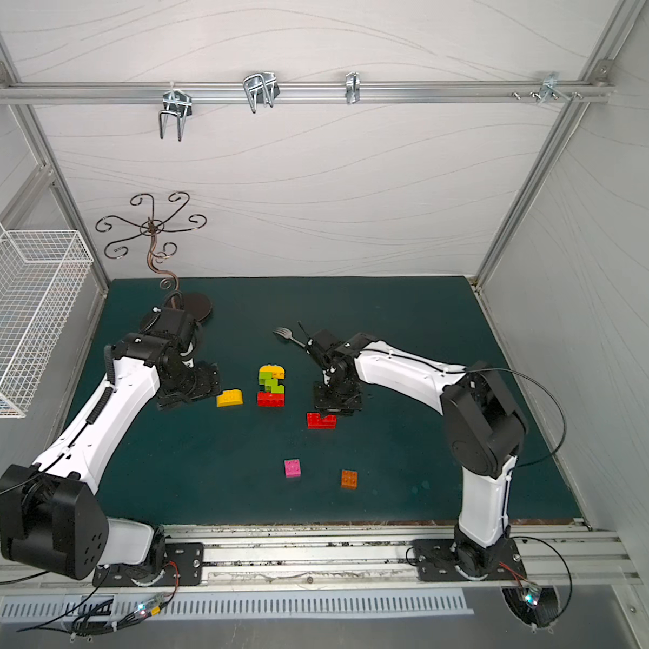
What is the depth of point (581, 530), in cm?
81.6
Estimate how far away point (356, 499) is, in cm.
83.2
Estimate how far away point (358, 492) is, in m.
0.840
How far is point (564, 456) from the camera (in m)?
0.939
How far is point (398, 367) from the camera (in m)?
0.618
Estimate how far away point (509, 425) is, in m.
0.527
